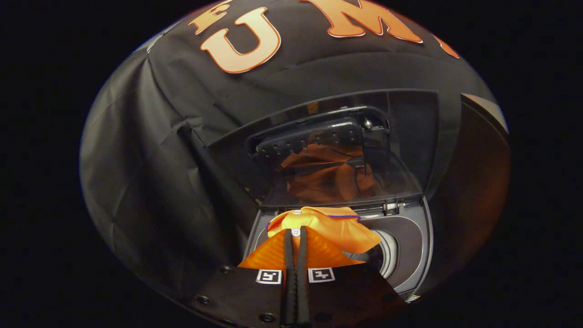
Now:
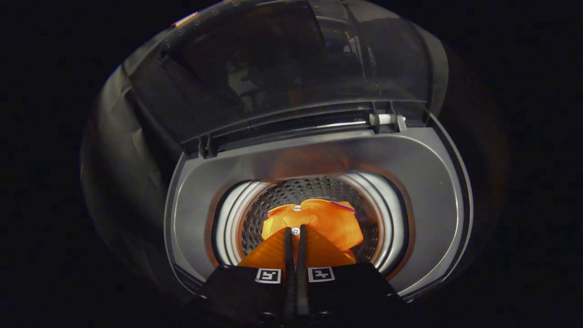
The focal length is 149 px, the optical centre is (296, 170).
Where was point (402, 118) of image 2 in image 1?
[403, 204]
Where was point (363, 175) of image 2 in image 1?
[378, 231]
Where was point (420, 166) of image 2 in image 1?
[408, 231]
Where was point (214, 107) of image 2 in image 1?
[294, 195]
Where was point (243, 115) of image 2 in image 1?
[312, 201]
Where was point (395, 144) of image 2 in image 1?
[395, 219]
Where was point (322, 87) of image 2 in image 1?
[359, 193]
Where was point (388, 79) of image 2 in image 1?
[397, 187]
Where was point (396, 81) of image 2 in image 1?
[402, 187]
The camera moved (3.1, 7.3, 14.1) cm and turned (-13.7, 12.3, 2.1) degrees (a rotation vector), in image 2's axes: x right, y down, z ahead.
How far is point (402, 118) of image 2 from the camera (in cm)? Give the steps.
Same point in image 1: (403, 204)
Lens distortion: too large to triangulate
Depth ≈ 12.0 cm
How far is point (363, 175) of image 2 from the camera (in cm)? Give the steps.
Same point in image 1: (378, 231)
Lens distortion: too large to triangulate
Depth ≈ 19.4 cm
